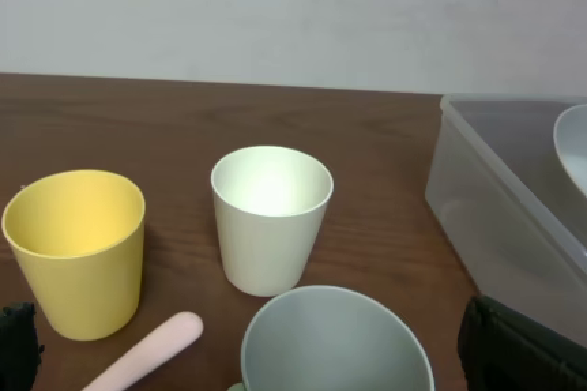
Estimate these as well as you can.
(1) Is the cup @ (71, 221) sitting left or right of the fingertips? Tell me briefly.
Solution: Should be left.
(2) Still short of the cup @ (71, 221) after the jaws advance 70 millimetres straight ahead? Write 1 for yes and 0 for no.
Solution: 1
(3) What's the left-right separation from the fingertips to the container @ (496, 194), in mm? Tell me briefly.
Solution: 165 millimetres to the right, more or less.
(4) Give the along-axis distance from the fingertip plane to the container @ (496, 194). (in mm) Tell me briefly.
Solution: About 175 millimetres.
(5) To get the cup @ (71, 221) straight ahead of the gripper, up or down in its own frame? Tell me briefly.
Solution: It's down in the gripper's frame.
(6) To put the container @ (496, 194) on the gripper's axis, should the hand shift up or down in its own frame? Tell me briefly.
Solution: It's down in the gripper's frame.
